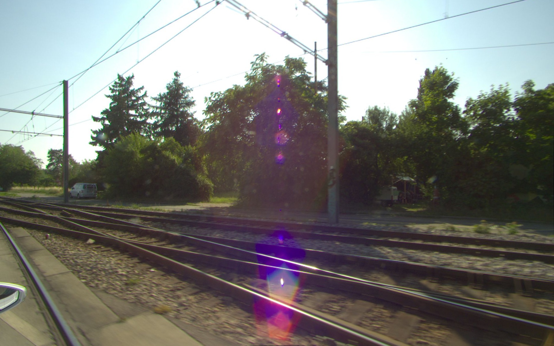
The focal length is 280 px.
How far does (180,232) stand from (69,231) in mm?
4111

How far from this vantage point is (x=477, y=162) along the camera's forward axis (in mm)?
15208

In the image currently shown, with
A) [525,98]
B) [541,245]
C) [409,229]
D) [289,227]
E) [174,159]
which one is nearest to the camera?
[541,245]

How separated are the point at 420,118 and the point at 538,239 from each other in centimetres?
1087

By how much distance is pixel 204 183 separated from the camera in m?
28.4

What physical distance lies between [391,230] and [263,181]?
12069 mm

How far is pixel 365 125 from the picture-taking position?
2003 cm

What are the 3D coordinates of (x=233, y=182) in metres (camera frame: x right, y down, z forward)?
(-3.14, 0.28, 20.40)

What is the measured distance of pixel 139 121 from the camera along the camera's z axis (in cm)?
5300

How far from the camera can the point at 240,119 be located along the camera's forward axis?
62.9 ft

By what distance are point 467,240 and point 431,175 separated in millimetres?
11470

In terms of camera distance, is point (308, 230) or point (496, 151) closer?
point (308, 230)

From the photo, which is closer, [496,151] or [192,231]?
[192,231]

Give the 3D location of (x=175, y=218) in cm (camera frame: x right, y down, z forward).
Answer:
(-492, 187, 1367)

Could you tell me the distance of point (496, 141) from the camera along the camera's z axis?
48.6ft

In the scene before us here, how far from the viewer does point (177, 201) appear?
1006 inches

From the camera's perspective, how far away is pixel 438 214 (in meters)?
14.4

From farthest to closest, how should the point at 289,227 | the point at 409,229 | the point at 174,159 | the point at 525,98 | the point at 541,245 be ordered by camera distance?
the point at 174,159
the point at 525,98
the point at 289,227
the point at 409,229
the point at 541,245

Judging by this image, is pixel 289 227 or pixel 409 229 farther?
pixel 289 227

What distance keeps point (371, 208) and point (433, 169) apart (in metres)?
4.41

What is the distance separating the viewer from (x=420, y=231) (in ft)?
29.5

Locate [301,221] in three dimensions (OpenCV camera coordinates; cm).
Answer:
(102, 175, 1188)

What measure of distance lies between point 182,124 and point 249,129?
35.0 meters
